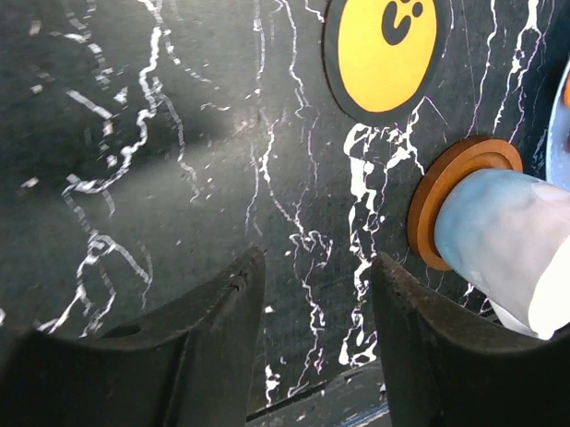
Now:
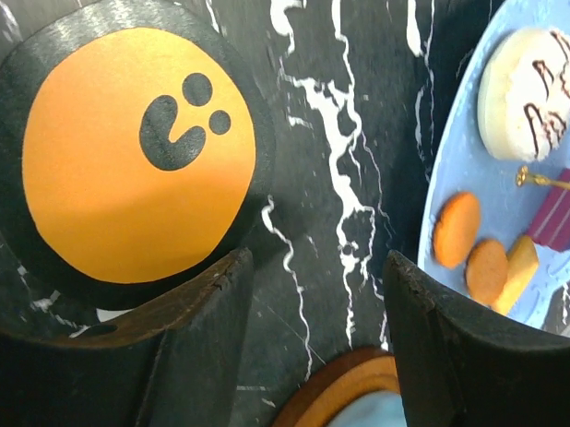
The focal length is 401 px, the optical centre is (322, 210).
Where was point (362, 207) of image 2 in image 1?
[535, 27]
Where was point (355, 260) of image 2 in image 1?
[519, 66]
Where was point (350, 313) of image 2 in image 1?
[503, 106]
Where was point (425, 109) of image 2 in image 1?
out of view
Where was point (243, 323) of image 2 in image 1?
on the gripper
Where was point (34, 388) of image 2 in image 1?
on the gripper
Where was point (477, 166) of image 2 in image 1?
out of view
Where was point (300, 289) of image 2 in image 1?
[488, 63]
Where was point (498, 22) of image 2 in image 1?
out of view
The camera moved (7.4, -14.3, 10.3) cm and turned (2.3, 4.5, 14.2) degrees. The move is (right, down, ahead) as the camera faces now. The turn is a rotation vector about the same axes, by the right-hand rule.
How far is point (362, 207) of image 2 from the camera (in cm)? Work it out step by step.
Same point in image 1: (535, 27)
Lens distortion: small
Without the rotation = (535, 27) rotated by (-2.3, -4.5, -14.2) degrees = (447, 11)
Disparity in y = 11 − 207 = -196 px
Pixels from centre = 11 − 210 = -199 px
Depth = (focal length × move down − pixels from centre × move ahead) ÷ disparity = (401 × (-14.3) − (-199) × 10.3) ÷ (-196) = (-5734.3 − (-2049.7)) ÷ (-196) = -3684.6 ÷ (-196) = 18.8 cm
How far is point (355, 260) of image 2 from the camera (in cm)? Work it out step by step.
Same point in image 1: (519, 66)
Lens distortion: small
Without the rotation = (519, 66) rotated by (-2.3, -4.5, -14.2) degrees = (442, 50)
Disparity in y = 50 − 260 = -210 px
Pixels from centre = 50 − 210 = -160 px
Depth = (focal length × move down − pixels from centre × move ahead) ÷ disparity = (401 × (-14.3) − (-160) × 10.3) ÷ (-210) = (-5734.3 − (-1648)) ÷ (-210) = -4086.3 ÷ (-210) = 19.5 cm
